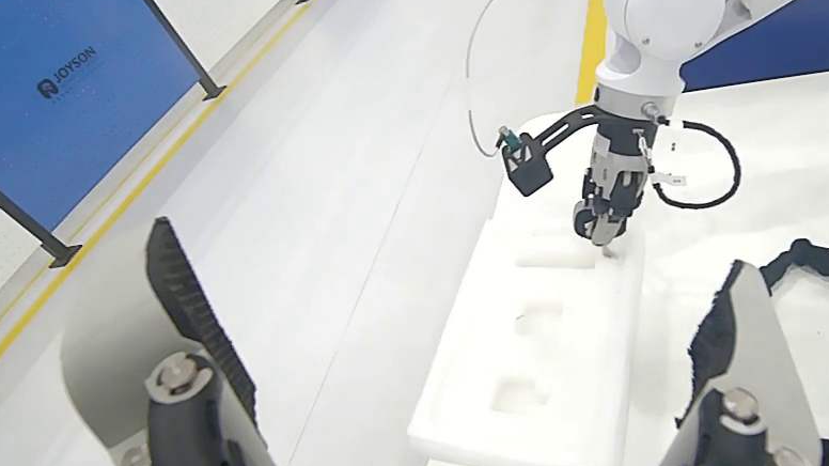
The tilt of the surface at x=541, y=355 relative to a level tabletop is 2 degrees.
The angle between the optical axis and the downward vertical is 53 degrees.
